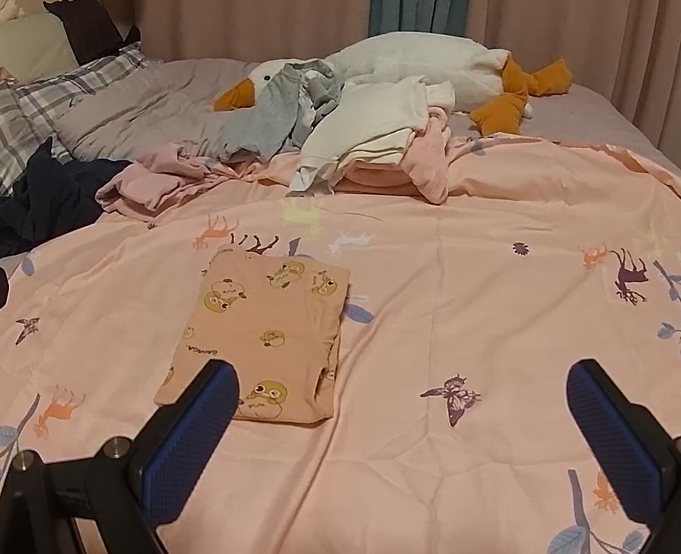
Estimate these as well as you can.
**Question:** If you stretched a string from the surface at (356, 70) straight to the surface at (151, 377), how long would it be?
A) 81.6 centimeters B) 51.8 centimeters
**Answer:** A) 81.6 centimeters

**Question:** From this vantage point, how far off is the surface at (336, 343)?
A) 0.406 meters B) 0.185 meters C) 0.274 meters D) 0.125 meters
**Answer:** A) 0.406 meters

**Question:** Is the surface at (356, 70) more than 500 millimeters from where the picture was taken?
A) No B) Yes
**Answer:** B) Yes

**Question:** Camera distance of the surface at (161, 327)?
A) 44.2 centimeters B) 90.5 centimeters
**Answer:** A) 44.2 centimeters

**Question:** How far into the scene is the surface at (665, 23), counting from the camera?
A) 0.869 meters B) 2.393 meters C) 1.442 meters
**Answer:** A) 0.869 meters

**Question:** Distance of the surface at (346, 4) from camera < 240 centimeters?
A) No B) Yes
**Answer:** B) Yes

